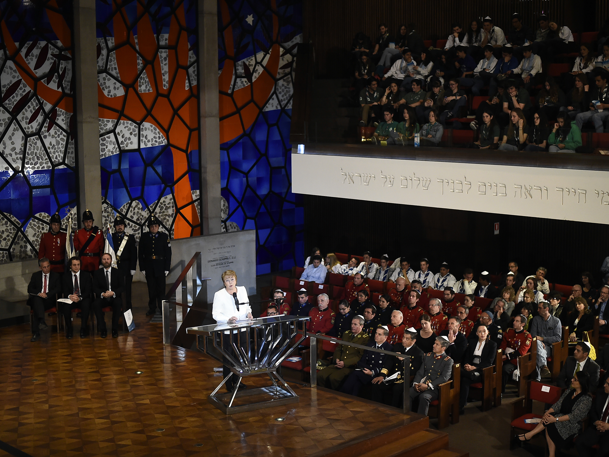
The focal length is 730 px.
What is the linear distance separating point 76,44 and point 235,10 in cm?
373

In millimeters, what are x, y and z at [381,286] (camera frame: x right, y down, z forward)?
(1250, 951, 11912)

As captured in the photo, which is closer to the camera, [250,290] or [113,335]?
[113,335]

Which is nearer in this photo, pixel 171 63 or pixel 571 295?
pixel 571 295

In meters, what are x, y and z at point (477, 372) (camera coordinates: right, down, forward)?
(2.00, 1.66, 8.42)

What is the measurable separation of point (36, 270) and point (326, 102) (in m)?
6.01

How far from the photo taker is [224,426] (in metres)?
6.83

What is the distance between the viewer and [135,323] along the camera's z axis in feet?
35.3

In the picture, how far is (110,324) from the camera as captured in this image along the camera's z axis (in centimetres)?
1063

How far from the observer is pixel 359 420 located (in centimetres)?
700

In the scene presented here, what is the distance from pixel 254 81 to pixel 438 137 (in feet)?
17.2

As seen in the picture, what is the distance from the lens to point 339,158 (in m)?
13.1

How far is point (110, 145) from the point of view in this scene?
13.3 meters

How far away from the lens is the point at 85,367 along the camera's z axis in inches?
339

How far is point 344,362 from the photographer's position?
847 cm

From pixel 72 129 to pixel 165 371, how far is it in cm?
591

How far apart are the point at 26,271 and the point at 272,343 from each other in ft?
21.5

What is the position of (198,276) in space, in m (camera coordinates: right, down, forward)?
(-1.57, 0.71, 10.85)

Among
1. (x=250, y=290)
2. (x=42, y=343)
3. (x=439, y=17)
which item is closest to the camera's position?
(x=42, y=343)

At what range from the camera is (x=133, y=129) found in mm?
13669

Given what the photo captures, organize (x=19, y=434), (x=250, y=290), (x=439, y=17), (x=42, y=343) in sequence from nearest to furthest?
(x=19, y=434), (x=42, y=343), (x=250, y=290), (x=439, y=17)

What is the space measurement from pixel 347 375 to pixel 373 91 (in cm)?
623

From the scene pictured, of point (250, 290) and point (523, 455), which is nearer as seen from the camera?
point (523, 455)
